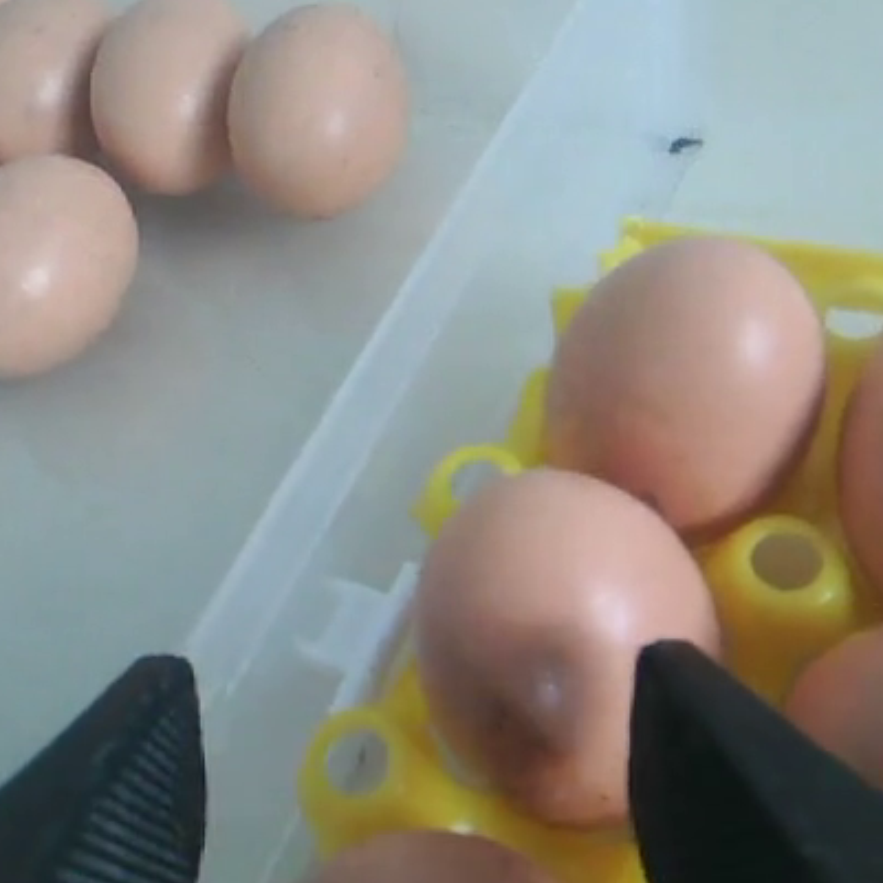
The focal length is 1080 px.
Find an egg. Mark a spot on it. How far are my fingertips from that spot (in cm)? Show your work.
Where the fingertips would meet: pixel (414, 731), depth ≈ 12.0 cm
Egg: pixel (556, 635), depth ≈ 13.6 cm
Ahead = object depth − fingertip depth = 13.6 − 12.0 = 1.6 cm
Right of the fingertips ≈ 1.8 cm
Down from the fingertips ≈ -0.8 cm
Straight-line distance = √(ahead² + right² + down²) = √(1.6² + 1.8² + (-0.8)²) = 2.5 cm
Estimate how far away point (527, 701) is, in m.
0.14
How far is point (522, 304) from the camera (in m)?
0.26
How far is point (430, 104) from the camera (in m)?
0.31
